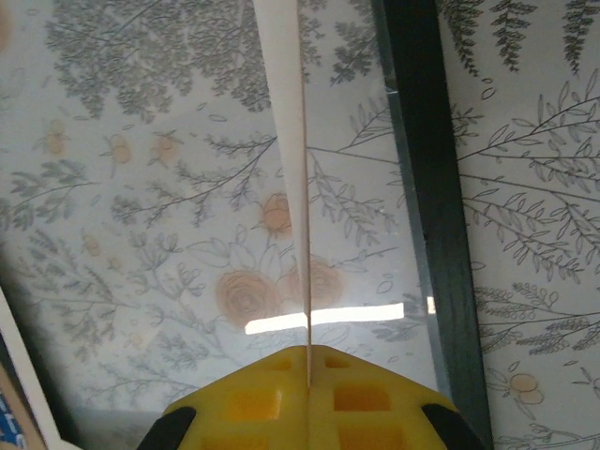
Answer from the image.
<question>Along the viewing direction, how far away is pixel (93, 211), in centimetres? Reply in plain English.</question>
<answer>The distance from the camera to pixel (93, 211) comes out to 21.3 centimeters.</answer>
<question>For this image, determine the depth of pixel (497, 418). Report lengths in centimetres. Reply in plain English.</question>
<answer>The depth of pixel (497, 418) is 17.2 centimeters.</answer>
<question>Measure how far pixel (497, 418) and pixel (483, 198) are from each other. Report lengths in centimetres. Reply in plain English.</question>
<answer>The vector from pixel (497, 418) to pixel (483, 198) has a length of 10.9 centimeters.</answer>
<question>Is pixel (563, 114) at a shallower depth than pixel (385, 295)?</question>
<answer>yes</answer>
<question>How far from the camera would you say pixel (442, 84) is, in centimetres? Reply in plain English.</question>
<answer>From the lens, pixel (442, 84) is about 12.9 centimeters away.</answer>
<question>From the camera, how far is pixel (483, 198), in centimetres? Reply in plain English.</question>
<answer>Pixel (483, 198) sits 14.2 centimeters from the camera.</answer>
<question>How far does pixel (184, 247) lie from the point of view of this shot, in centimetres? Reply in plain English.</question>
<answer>Pixel (184, 247) lies at roughly 19.9 centimeters from the camera.</answer>
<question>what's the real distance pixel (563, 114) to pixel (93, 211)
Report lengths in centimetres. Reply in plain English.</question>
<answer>Straight-line distance, pixel (563, 114) to pixel (93, 211): 23.2 centimeters.</answer>
